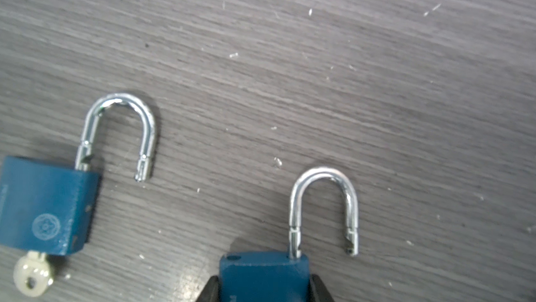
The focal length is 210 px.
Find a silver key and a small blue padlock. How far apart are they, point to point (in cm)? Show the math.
Silver key: pixel (32, 275), depth ≈ 9.6 cm
Small blue padlock: pixel (264, 279), depth ≈ 8.4 cm
Offset in the image plane ≈ 10.4 cm
Depth offset = 9.6 − 8.4 = 1.2 cm
Total distance = √(offset in the image plane² + depth offset²) = √(10.4² + 1.2²) = 10.5 cm
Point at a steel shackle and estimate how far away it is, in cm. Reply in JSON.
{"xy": [319, 173], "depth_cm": 10.0}
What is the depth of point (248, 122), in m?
0.10
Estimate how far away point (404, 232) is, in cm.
9.8
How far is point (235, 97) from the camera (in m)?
0.10
